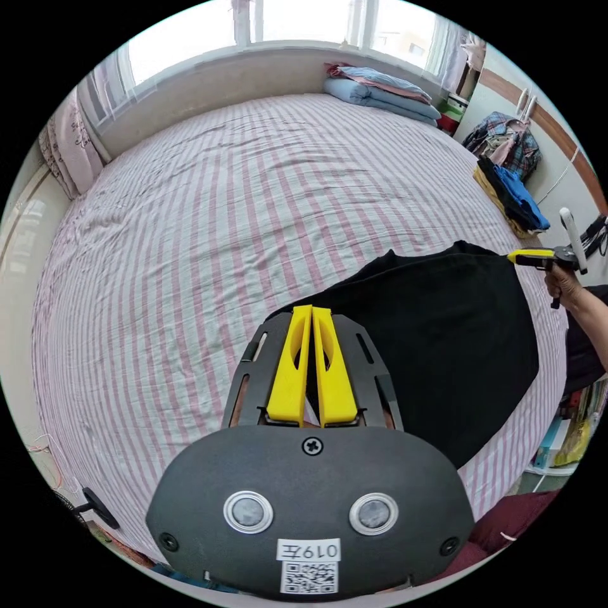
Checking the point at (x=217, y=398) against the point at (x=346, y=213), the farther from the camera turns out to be the point at (x=346, y=213).
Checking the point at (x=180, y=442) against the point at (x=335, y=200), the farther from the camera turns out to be the point at (x=335, y=200).
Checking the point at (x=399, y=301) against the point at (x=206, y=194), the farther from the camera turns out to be the point at (x=206, y=194).
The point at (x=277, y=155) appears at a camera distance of 32.3 cm.
